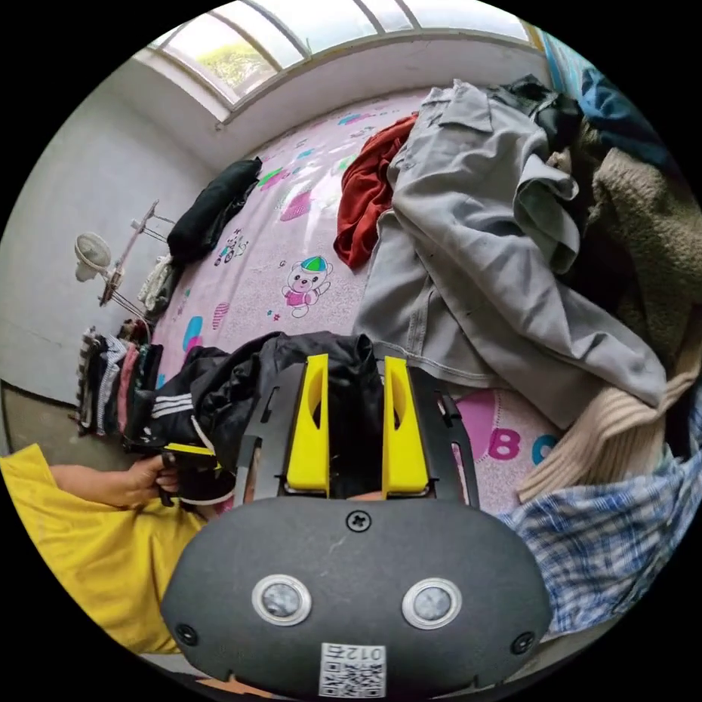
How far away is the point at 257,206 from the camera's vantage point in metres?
0.683

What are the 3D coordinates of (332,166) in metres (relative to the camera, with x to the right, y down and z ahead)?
(-0.064, -0.613, 0.551)

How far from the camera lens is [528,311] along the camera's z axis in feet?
0.532

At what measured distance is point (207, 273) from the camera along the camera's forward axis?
2.256 feet

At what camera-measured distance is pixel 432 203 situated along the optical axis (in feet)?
0.675

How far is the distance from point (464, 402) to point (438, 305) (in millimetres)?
128

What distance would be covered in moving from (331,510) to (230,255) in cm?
81.3

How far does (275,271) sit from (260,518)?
0.519m

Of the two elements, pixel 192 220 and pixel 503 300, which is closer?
pixel 503 300

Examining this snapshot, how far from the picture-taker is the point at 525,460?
0.187 meters

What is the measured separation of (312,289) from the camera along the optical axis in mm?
404

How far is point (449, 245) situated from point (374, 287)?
0.120 meters

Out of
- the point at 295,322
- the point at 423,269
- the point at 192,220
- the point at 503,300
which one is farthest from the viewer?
the point at 192,220

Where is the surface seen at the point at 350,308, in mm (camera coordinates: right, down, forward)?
(-1, -72, 353)

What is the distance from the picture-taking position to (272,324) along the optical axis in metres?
0.422

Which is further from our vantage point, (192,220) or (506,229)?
(192,220)

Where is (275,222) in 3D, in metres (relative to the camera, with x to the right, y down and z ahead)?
(-0.234, -0.395, 0.563)

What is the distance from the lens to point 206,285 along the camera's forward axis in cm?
65.9

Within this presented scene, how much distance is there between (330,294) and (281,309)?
0.381ft

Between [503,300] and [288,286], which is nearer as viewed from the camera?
[503,300]

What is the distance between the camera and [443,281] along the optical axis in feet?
0.799

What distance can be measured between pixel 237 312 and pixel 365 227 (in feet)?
1.232

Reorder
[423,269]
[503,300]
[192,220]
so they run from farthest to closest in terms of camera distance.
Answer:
[192,220] → [423,269] → [503,300]
